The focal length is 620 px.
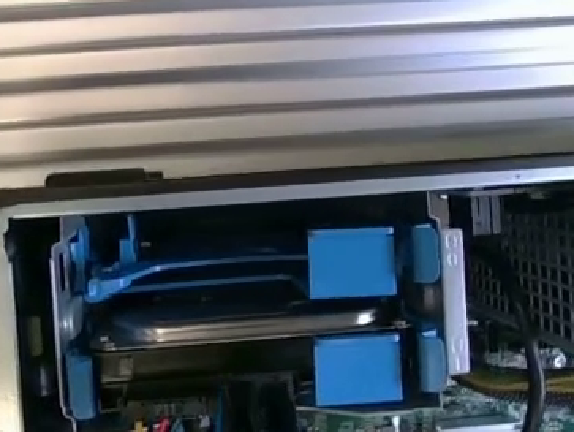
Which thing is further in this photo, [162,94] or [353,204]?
[162,94]

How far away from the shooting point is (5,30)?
1.046 ft

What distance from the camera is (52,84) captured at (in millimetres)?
325

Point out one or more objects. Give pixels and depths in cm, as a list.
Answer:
- disk [230,325]: 19.7 cm

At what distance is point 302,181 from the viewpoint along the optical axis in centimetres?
17.5

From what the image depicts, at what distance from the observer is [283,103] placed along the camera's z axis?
347 mm

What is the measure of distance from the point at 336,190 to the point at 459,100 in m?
0.213

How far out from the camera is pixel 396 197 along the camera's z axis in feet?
0.654

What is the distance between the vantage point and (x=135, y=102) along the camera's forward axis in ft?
1.093

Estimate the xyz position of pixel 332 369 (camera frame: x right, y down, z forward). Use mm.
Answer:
(13, 46, 194)

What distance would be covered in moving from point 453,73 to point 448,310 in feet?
0.662

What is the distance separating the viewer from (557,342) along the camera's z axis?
247 millimetres

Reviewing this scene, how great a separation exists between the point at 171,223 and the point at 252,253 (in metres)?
0.036

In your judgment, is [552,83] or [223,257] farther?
[552,83]

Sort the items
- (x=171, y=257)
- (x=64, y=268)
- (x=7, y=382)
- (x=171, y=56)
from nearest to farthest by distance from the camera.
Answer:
(x=7, y=382) < (x=64, y=268) < (x=171, y=257) < (x=171, y=56)

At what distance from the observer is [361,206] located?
20.5cm

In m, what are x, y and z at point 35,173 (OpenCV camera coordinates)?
(-0.138, -0.023, 0.327)

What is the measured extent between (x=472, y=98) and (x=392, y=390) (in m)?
0.217
